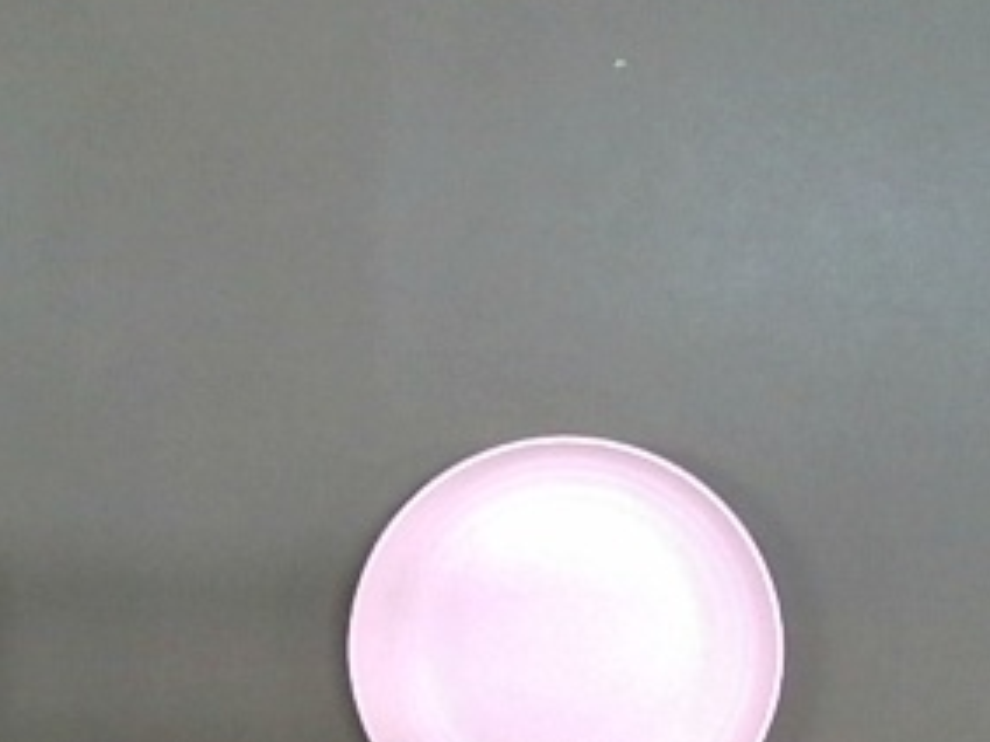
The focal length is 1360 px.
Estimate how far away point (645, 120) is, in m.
0.60
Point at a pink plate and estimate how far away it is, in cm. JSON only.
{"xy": [568, 614], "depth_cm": 62.9}
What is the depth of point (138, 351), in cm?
62.5
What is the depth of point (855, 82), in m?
0.60
